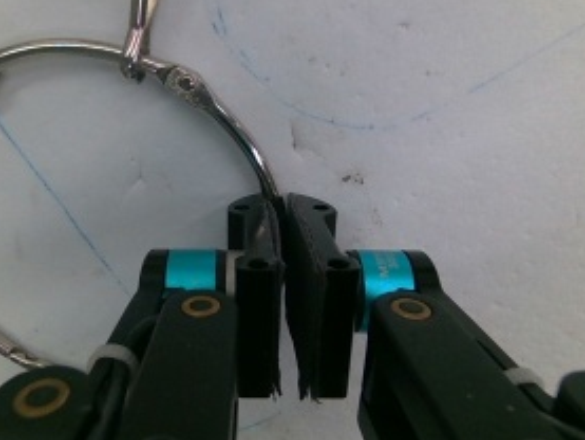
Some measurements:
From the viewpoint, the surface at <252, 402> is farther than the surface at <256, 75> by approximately 2.9 centimeters.
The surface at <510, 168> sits 10.9 centimeters from the camera.
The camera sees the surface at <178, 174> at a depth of 10.3 centimeters.
